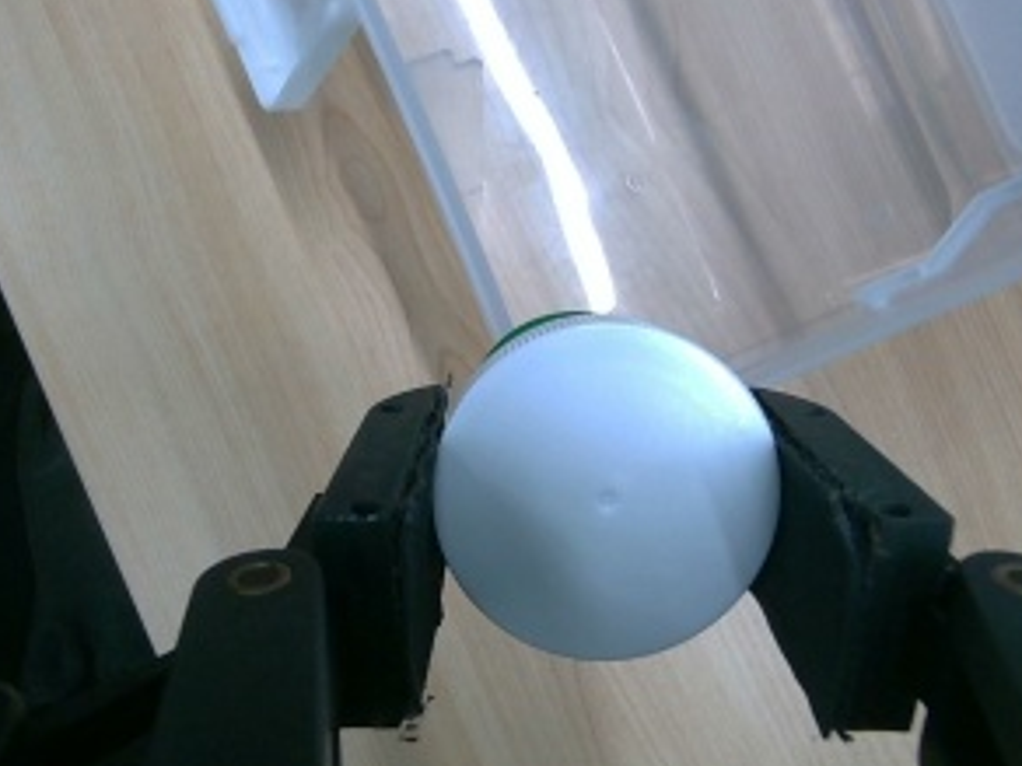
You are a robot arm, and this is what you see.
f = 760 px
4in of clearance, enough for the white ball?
yes
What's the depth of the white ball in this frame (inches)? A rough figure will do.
From the lens, the white ball is about 3in away.
